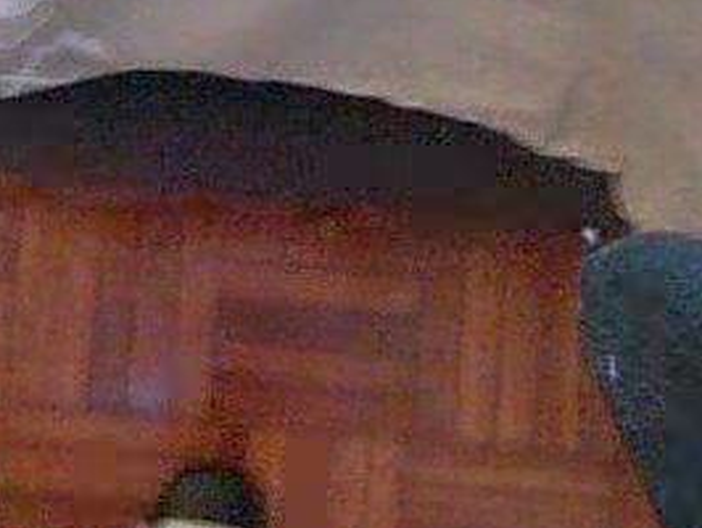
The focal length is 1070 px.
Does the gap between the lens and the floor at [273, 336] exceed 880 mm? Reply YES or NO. NO
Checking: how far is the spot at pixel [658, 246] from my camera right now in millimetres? 99 mm
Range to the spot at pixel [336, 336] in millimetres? 668 mm
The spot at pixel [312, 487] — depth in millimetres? 668 mm
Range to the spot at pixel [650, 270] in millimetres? 97 mm
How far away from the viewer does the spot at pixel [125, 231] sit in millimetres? 657 mm
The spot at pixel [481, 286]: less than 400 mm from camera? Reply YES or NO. NO
